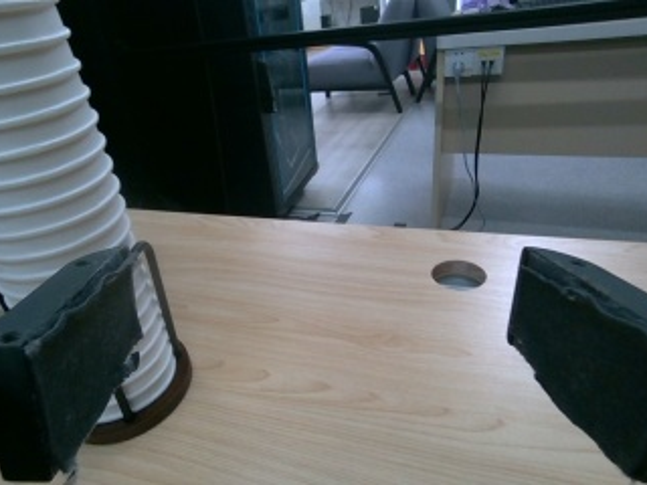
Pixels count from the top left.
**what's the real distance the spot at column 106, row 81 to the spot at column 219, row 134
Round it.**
0.4 metres

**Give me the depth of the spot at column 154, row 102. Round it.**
1.5 metres

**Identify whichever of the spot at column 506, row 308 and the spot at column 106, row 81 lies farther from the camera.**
The spot at column 106, row 81

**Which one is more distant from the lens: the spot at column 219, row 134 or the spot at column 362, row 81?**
The spot at column 362, row 81

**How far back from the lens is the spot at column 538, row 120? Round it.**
1.5 metres

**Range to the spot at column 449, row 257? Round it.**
0.5 metres

